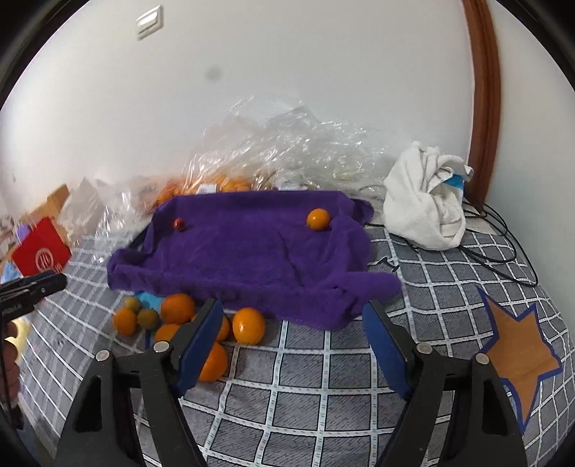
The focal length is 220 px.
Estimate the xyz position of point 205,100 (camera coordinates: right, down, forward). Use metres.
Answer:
(-0.202, -0.335, 0.408)

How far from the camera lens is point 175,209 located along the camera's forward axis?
39.2 centimetres

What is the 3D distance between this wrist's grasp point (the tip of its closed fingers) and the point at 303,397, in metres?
0.09

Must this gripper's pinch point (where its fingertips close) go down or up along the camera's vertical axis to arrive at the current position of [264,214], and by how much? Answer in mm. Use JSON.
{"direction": "up", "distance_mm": 88}

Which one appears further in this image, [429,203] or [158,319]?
[429,203]

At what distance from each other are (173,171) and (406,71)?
24.93 inches

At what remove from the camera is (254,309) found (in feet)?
0.67

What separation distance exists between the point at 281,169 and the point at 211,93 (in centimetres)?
26.1

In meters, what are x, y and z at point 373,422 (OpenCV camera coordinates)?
(0.065, 0.142, 0.125)

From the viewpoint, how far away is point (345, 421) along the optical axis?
0.430 feet

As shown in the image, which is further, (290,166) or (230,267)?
(290,166)

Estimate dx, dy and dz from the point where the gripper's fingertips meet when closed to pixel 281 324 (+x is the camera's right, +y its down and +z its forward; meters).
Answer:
(-0.011, 0.043, 0.084)

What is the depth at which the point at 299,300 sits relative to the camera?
20.1 cm

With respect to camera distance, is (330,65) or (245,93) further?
(245,93)

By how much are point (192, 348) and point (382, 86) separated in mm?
523

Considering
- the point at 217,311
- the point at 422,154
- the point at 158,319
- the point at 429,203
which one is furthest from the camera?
the point at 422,154

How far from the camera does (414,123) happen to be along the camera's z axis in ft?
1.28

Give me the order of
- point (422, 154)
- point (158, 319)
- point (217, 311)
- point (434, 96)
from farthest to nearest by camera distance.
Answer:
point (434, 96)
point (422, 154)
point (158, 319)
point (217, 311)

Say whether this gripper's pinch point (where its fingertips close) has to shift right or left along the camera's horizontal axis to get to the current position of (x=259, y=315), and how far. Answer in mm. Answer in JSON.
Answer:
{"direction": "left", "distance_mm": 32}

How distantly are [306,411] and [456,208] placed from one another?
1.086 feet

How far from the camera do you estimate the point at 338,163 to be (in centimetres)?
41.2

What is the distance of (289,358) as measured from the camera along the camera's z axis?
0.601 ft

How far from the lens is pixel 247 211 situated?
37.9cm

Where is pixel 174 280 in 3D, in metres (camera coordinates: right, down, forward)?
(-0.135, 0.041, 0.226)

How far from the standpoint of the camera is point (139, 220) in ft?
1.28

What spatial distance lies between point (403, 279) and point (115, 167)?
82.2 centimetres

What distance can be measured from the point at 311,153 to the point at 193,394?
42.4 cm
